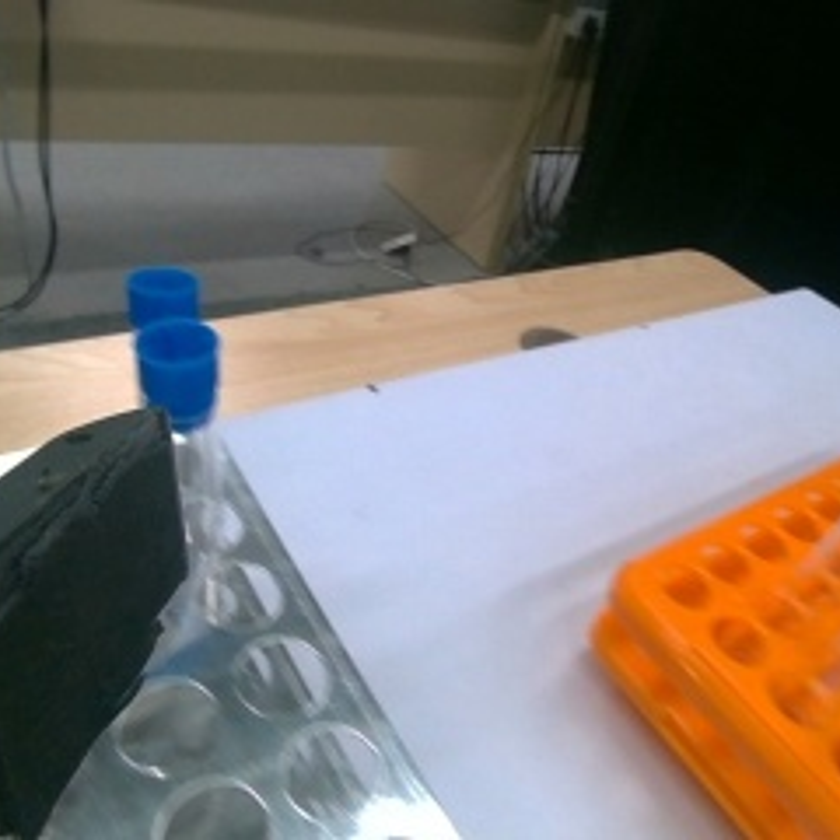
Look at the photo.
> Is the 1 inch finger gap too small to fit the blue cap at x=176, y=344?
No
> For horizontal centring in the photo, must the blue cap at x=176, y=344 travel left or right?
Right
